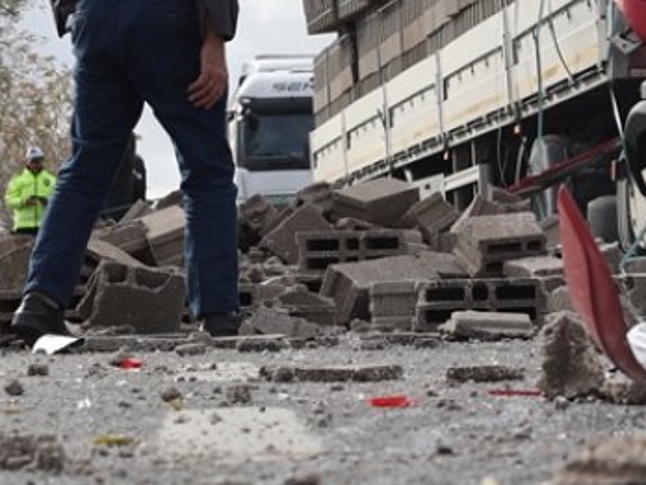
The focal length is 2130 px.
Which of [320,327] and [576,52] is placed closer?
[320,327]

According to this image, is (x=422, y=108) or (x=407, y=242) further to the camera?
(x=422, y=108)

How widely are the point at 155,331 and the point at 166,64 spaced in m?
2.32

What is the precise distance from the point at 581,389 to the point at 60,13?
360 cm

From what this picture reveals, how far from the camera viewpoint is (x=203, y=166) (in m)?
7.97

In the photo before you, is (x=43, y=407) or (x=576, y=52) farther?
(x=576, y=52)

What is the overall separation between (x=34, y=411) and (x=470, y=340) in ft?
11.5

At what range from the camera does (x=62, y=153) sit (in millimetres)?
54778

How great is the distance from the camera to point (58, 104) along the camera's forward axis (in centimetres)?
5250

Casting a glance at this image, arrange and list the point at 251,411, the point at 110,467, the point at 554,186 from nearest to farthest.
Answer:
the point at 110,467 < the point at 251,411 < the point at 554,186

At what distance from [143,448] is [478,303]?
5847 mm

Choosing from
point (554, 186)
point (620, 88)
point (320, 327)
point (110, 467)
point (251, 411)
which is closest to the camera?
point (110, 467)

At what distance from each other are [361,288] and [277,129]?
60.1 ft

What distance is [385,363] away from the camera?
7238mm

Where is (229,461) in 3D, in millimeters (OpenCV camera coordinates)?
(-176, 418, 4133)

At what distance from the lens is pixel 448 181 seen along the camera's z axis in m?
19.6

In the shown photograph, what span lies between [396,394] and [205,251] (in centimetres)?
275

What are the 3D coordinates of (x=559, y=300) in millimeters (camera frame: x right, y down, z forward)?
(1053, 258, 9488)

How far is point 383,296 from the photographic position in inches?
422

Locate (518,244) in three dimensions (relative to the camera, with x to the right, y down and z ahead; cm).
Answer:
(109, 1, 1191)

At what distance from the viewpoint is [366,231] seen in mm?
13691

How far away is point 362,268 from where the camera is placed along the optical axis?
1112cm

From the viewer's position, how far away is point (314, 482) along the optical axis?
3.63m
